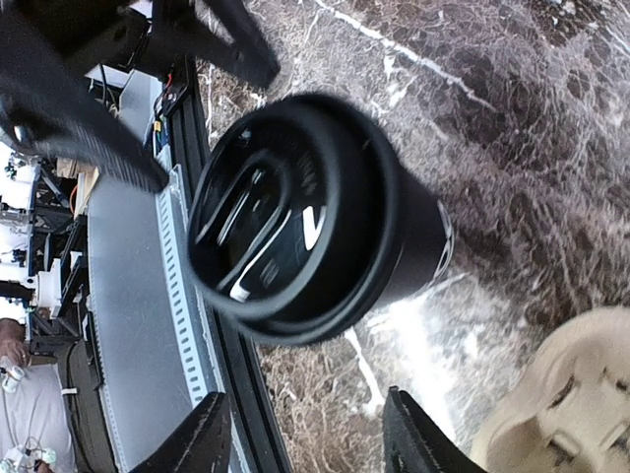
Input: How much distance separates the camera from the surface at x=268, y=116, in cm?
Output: Approx. 10.2cm
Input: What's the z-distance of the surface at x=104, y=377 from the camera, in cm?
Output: Approx. 53.7cm
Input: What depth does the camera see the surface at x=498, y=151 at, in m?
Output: Approx. 0.164m
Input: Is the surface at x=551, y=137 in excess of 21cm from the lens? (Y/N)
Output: N
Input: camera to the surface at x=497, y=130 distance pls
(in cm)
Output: Approx. 16.5cm
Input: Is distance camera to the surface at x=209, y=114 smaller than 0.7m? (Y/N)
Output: Y
